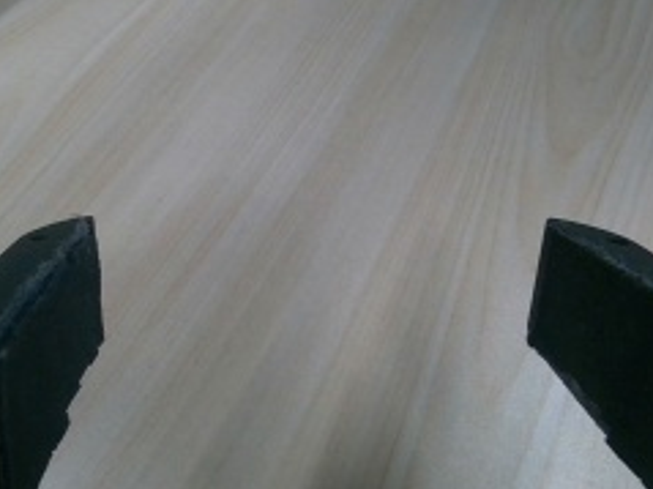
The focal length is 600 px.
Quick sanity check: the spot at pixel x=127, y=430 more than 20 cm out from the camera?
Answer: nope
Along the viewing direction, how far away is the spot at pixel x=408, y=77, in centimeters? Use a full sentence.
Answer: In this image, the depth of the spot at pixel x=408, y=77 is roughly 20.5 cm.
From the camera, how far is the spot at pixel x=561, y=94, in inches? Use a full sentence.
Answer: The range from the camera to the spot at pixel x=561, y=94 is 8.1 in.
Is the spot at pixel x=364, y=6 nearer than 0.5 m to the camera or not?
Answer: yep
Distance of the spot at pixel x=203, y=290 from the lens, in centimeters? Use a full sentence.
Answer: The camera is separated from the spot at pixel x=203, y=290 by 15.7 cm.
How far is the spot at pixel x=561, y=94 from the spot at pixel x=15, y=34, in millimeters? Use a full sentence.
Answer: The real-world distance between the spot at pixel x=561, y=94 and the spot at pixel x=15, y=34 is approximately 197 mm.
